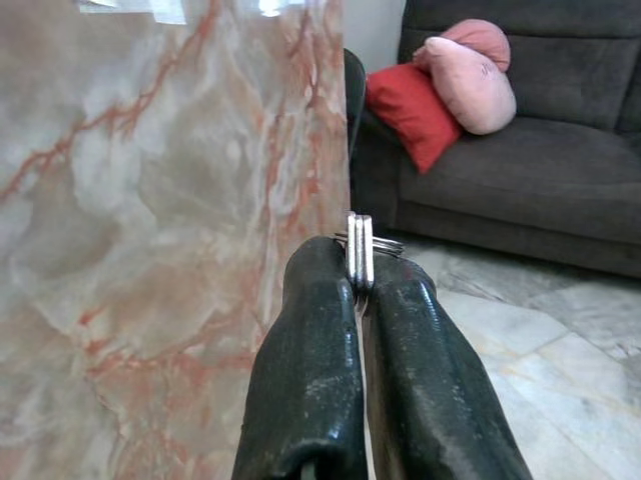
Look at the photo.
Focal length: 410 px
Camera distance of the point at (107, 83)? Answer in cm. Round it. 25 centimetres.
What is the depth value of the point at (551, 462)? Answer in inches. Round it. 34 inches.
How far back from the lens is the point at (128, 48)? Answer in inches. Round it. 10 inches.
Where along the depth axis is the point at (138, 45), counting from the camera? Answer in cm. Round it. 27 centimetres.
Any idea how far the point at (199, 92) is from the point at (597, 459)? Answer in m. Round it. 1.06 metres.
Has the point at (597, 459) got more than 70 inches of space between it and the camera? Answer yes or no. No.
